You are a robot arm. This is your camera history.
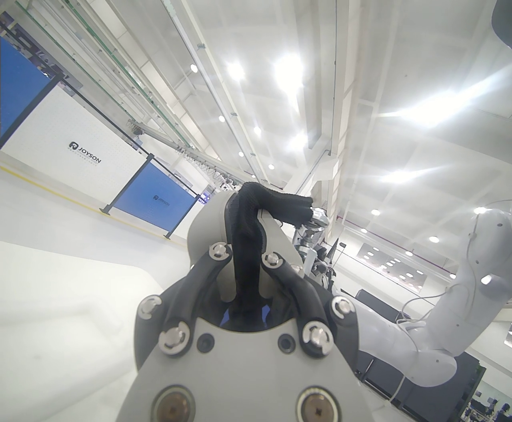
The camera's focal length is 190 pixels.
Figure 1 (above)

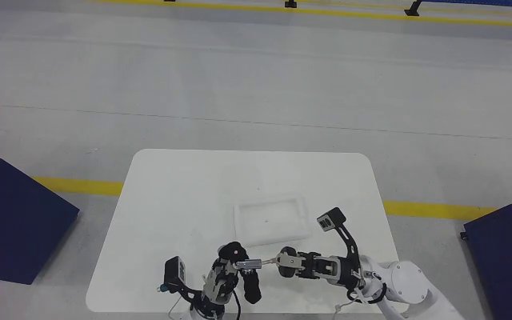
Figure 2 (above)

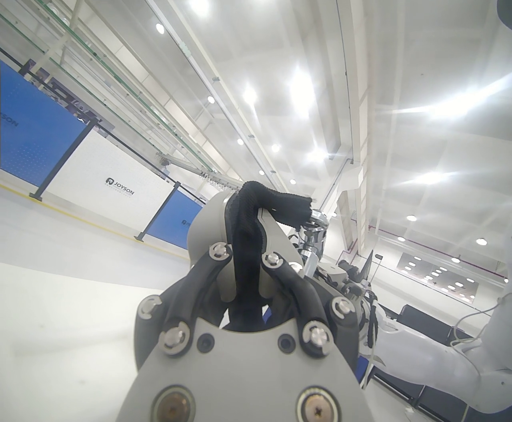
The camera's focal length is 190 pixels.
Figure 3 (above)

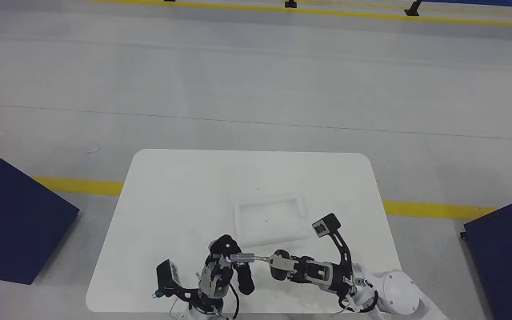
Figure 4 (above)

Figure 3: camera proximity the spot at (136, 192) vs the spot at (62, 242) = The spot at (62, 242).
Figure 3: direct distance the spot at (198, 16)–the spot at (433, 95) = 400 cm.
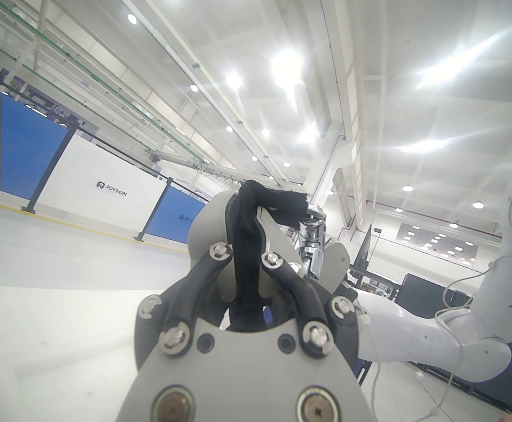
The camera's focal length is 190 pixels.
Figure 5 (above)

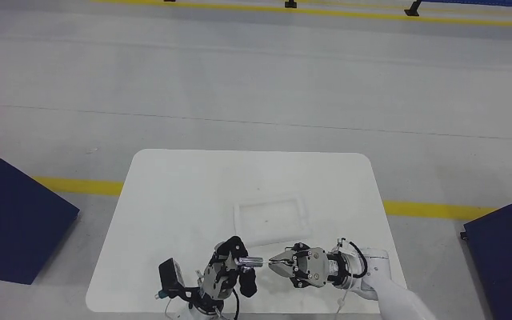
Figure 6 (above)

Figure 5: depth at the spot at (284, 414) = 5 cm.
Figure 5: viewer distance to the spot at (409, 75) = 251 cm.
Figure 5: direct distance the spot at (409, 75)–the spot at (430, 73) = 25 cm.
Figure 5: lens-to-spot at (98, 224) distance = 282 cm.
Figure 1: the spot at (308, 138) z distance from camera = 415 cm.
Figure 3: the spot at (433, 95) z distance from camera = 244 cm.
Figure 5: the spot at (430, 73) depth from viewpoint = 234 cm.
